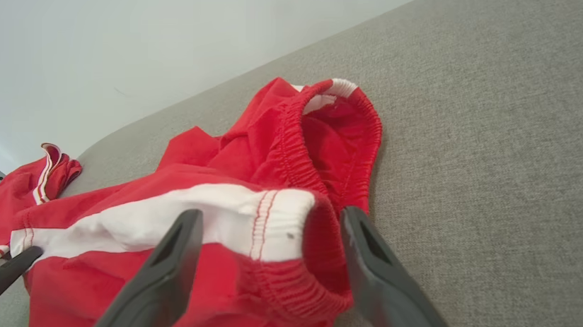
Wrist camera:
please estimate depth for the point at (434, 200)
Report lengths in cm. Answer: The camera is 17.2 centimeters from the point at (434, 200).
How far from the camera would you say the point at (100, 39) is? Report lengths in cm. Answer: It's roughly 68.0 centimeters from the lens.
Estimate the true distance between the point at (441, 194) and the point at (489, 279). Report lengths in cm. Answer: About 4.6 centimeters.
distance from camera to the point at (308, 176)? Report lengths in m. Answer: Somewhere near 0.172 meters.
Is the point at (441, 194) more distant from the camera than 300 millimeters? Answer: no
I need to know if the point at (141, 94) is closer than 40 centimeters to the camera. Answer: no
